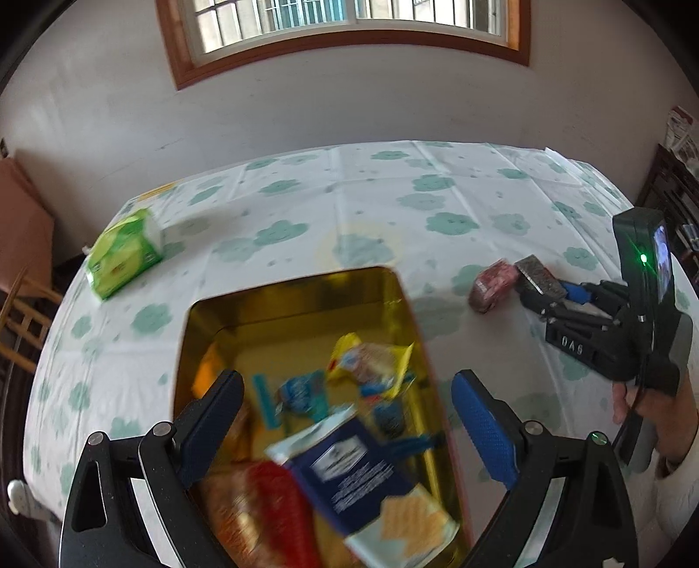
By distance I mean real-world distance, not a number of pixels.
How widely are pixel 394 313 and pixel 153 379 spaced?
0.246m

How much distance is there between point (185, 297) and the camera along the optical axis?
0.272 metres

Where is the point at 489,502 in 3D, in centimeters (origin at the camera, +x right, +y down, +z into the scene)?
(10.2, 14.8, 13.2)

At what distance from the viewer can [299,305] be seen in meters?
0.229

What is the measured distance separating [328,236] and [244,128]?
3.284 feet

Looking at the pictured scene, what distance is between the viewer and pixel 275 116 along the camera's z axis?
0.909 meters

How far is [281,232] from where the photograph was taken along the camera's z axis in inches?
12.59

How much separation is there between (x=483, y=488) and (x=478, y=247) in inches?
9.54

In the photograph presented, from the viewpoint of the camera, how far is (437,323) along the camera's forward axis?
22.6 centimetres

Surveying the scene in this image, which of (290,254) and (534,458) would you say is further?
(290,254)

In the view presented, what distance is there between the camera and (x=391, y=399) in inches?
6.73

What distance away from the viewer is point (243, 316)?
22.7 cm

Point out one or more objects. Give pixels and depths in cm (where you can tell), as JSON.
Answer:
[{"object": "dark blue cracker box", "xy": [363, 476], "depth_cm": 12.7}, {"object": "wooden chair", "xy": [18, 315]}, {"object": "gold-lined toffee tin", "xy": [306, 302], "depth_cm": 22.7}, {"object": "pink pack", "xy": [494, 284], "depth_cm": 20.7}, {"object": "green tissue pack", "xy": [125, 256], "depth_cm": 27.8}, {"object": "dark shelf", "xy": [673, 192]}]

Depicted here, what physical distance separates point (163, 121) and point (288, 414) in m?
1.353

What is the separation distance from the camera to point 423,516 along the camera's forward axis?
4.43 inches

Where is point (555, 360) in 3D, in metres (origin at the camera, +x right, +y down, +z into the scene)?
(0.191, 0.058, 0.188)

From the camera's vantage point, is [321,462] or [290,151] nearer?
[321,462]

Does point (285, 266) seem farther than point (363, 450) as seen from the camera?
Yes
